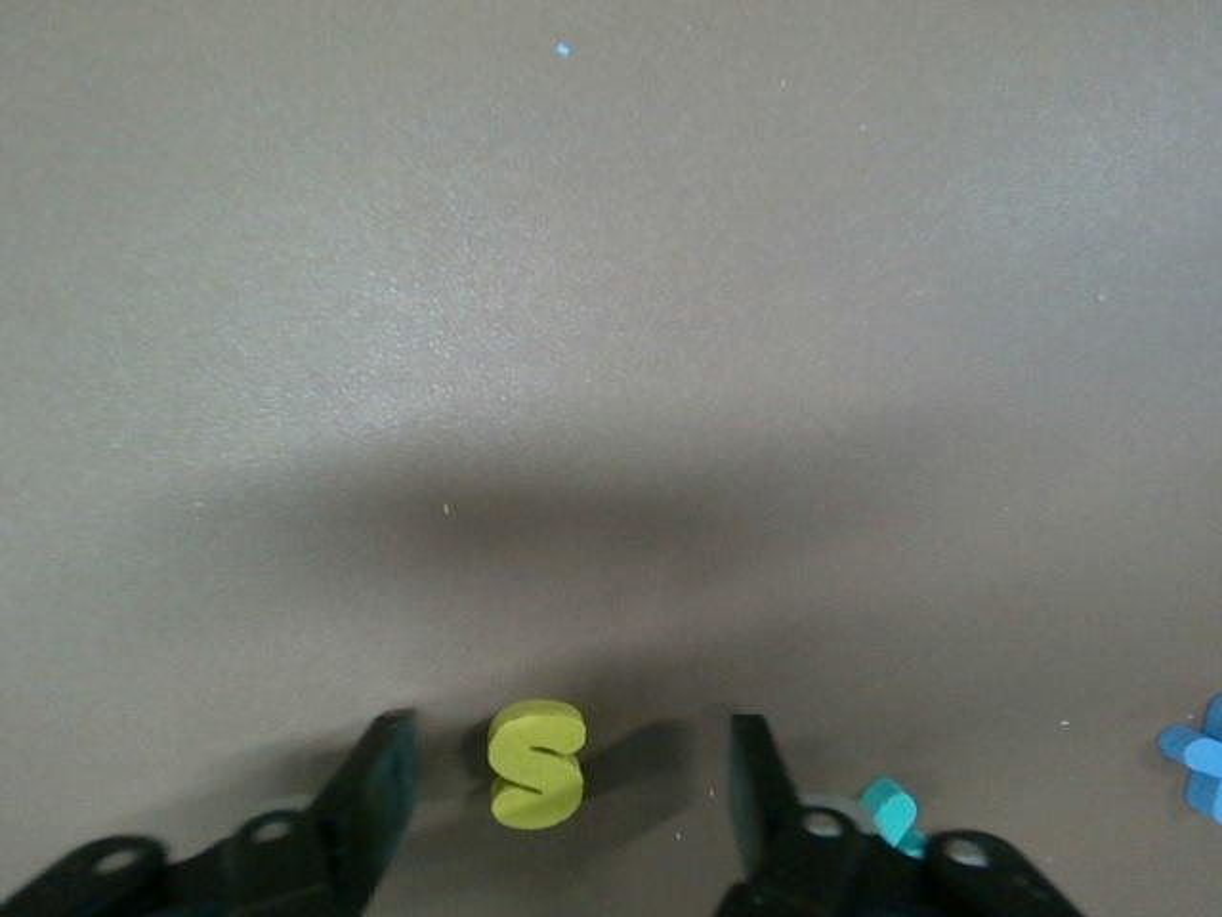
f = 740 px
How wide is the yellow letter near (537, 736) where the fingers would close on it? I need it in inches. 0.7 in.
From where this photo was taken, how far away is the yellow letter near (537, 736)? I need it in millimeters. 153 mm.
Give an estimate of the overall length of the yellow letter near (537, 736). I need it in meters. 0.026 m.
